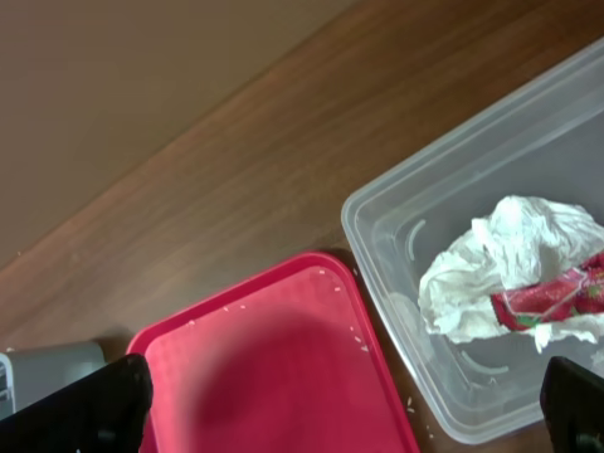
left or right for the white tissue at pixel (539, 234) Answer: right
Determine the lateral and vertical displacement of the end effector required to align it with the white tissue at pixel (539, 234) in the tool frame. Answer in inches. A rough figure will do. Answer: right 6 in; down 3 in
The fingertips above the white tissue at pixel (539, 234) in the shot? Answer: no
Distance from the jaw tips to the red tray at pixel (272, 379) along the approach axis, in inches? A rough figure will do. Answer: about 9 in
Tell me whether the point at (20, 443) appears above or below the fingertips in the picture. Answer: below
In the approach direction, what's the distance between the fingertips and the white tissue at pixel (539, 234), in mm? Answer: about 216 mm
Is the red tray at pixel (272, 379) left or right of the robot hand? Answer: left
